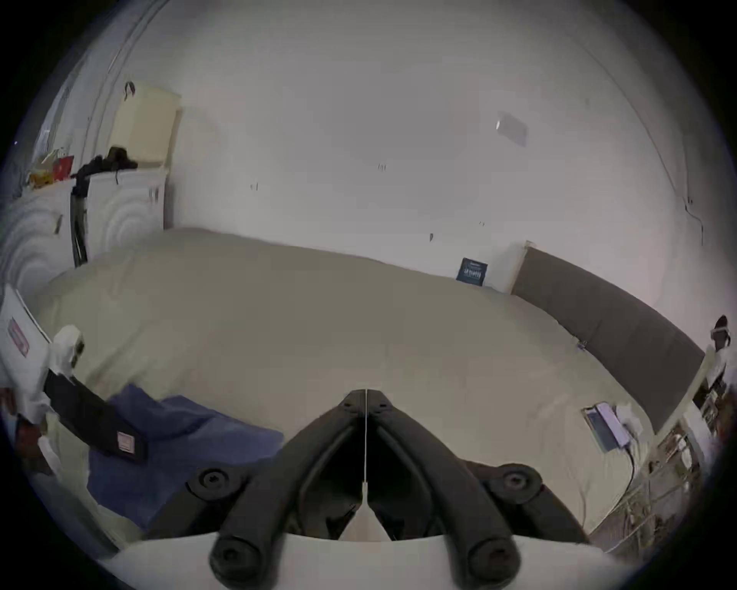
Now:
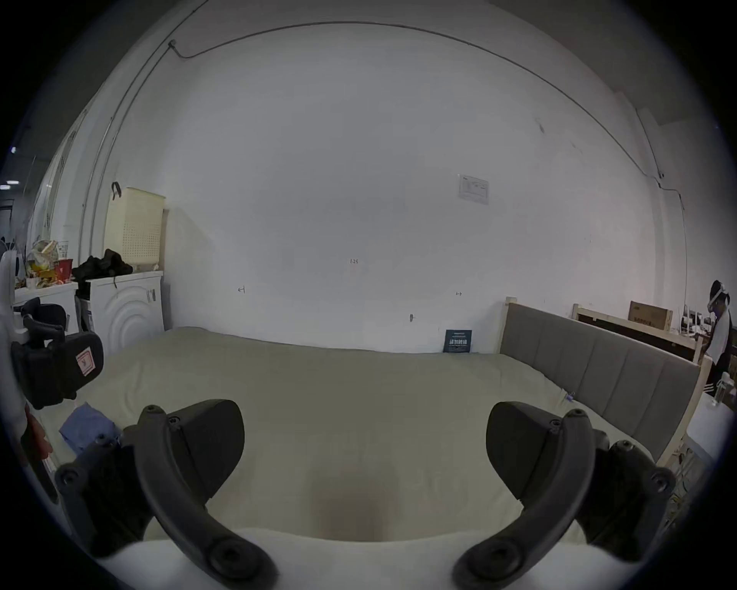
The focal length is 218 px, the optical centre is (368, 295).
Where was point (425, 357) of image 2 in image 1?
[440, 279]
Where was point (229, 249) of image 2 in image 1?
[246, 145]
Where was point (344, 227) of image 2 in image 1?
[375, 133]
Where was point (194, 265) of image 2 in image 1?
[204, 163]
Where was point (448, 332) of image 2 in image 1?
[465, 261]
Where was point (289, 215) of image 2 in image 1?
[318, 114]
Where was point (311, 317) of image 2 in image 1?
[326, 220]
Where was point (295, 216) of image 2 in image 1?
[325, 115]
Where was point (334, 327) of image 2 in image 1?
[350, 233]
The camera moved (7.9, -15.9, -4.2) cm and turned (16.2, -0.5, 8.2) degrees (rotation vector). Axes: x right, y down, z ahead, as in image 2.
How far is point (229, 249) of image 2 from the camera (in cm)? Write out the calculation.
Same point in image 1: (246, 145)
Lens distortion: too large to triangulate
Depth by eye ≈ 109.8 cm
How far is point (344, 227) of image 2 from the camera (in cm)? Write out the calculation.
Same point in image 1: (375, 133)
Lens distortion: too large to triangulate
Depth by eye ≈ 111.6 cm
